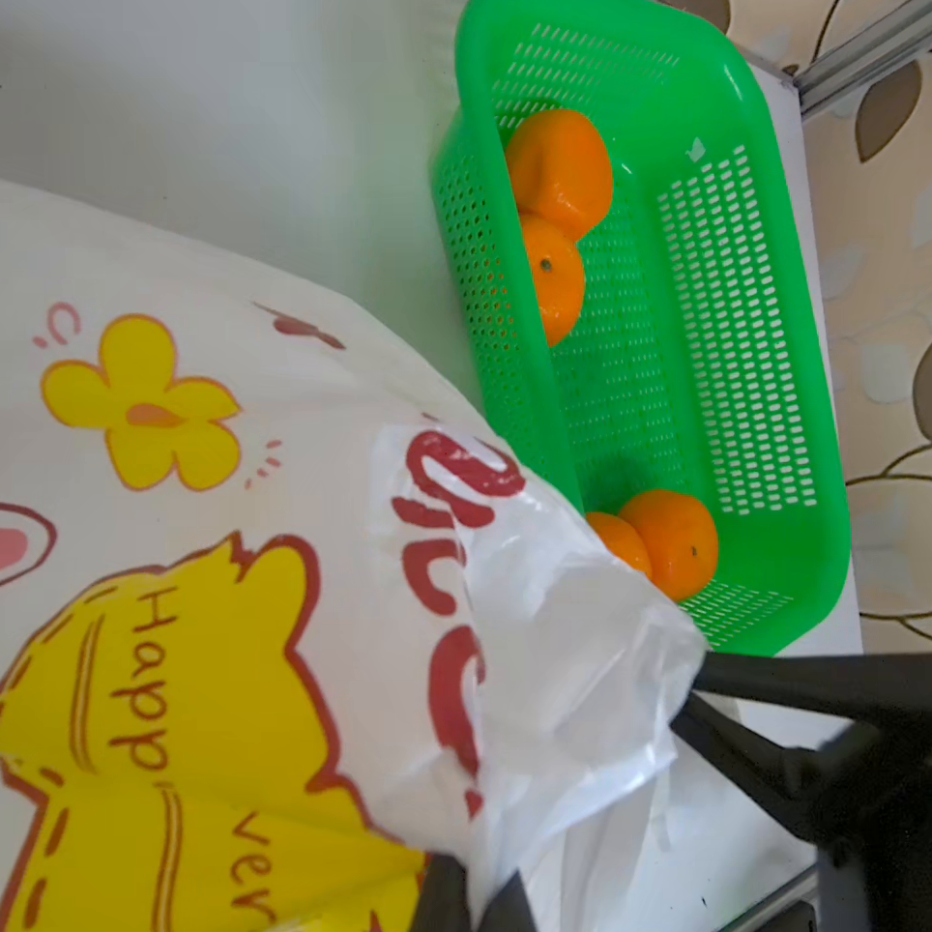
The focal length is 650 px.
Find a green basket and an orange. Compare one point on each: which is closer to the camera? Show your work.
Green basket: at (680, 394), depth ~ 51.7 cm
Orange: at (666, 515), depth ~ 43.1 cm
Depths: 43.1 < 51.7
Closer: orange
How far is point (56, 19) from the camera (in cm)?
29.5
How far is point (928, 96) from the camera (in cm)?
63.4
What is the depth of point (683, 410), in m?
0.517
